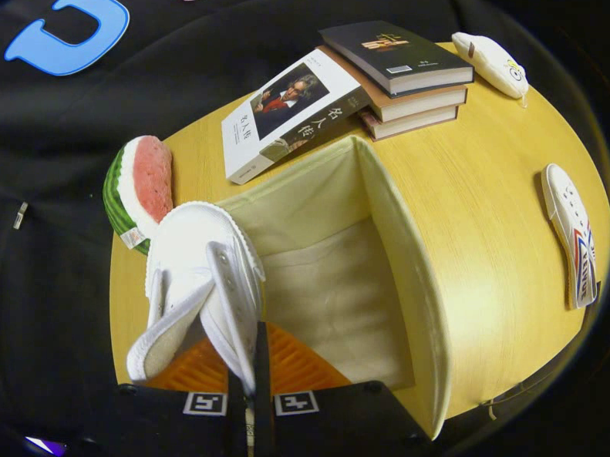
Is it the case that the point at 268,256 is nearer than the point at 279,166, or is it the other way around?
the point at 268,256

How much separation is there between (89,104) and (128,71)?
6.34 inches

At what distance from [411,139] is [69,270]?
1.144m

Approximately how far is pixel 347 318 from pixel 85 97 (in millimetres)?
828

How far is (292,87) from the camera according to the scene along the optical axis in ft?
1.157

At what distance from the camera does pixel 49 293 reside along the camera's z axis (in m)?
0.517

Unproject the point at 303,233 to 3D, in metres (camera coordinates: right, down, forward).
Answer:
(-0.001, 0.006, 0.294)

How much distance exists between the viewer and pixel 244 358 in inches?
3.52

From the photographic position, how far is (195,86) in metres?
0.534

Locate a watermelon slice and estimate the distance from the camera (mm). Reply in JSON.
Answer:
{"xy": [143, 189], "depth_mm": 397}

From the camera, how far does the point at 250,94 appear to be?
1.806 ft

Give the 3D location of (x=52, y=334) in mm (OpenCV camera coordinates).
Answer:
(-824, 435, 450)

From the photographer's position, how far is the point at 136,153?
1.339ft

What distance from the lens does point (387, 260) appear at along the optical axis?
291mm

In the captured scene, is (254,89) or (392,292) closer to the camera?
(392,292)

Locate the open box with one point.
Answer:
(406,279)

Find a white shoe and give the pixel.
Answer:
(199, 279)

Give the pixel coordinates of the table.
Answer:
(491, 193)

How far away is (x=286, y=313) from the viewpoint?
310 millimetres

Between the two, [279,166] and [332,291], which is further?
[279,166]

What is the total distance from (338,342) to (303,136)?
1.042 ft
